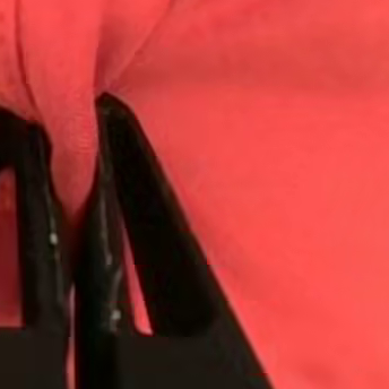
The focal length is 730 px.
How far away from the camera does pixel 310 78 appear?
16.3cm

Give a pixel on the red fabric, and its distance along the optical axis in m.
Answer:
[340,119], 0.168 m

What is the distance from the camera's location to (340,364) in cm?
18.5

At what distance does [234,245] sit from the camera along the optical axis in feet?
0.551

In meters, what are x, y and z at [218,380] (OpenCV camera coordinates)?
(0.002, 0.020, 0.084)

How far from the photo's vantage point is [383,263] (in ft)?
0.598

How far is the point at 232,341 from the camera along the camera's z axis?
0.290 ft

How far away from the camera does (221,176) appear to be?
0.536ft

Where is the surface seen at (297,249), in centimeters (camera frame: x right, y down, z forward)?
(2.1, 1.2, 17.4)

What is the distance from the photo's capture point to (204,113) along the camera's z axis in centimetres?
15.8

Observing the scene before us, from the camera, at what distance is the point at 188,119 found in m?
0.157
